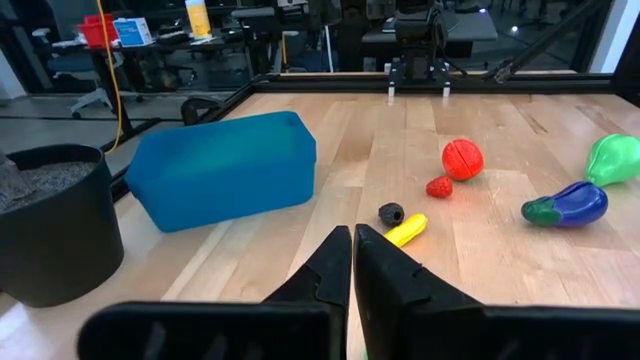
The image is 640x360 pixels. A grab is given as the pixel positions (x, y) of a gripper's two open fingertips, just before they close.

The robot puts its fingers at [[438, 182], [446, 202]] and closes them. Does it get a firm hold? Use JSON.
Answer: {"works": true}

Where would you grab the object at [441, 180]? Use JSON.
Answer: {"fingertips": [[415, 191], [463, 194]]}

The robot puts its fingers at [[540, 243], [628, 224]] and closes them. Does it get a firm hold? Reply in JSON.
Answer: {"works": false, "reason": "slips"}

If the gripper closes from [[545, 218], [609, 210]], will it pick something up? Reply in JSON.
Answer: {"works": false, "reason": "finger_hits_object"}

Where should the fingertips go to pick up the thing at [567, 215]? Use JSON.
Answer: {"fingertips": [[519, 203], [609, 235]]}

